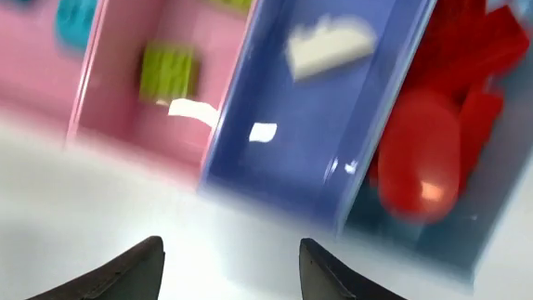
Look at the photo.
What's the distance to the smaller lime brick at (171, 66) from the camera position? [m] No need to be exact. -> The depth is 0.23 metres.
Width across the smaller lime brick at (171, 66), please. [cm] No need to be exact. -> The smaller lime brick at (171, 66): about 4 centimetres.
